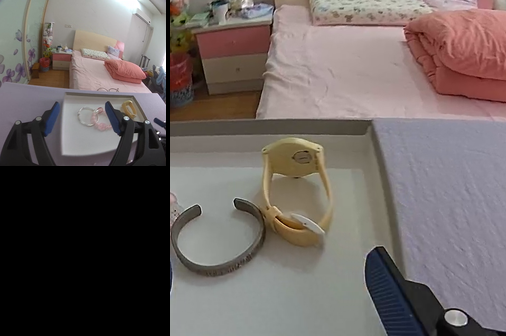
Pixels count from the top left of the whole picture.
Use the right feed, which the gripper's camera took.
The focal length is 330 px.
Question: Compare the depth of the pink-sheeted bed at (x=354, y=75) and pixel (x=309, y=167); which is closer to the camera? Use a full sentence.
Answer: Of the pink-sheeted bed at (x=354, y=75) and pixel (x=309, y=167), the lower depth value goes to pixel (x=309, y=167).

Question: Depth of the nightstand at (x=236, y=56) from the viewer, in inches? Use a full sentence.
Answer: Measured from the camera, the nightstand at (x=236, y=56) is 69.2 in away.

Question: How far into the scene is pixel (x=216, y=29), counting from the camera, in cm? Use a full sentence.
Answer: The camera is separated from pixel (x=216, y=29) by 163.7 cm.

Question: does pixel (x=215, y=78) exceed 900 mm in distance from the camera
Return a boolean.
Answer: true

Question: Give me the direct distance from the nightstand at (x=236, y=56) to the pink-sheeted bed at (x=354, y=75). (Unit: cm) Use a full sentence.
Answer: The 3D distance between the nightstand at (x=236, y=56) and the pink-sheeted bed at (x=354, y=75) comes to 95.7 cm.

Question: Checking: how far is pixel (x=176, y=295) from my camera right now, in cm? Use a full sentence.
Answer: Pixel (x=176, y=295) sits 17.8 cm from the camera.

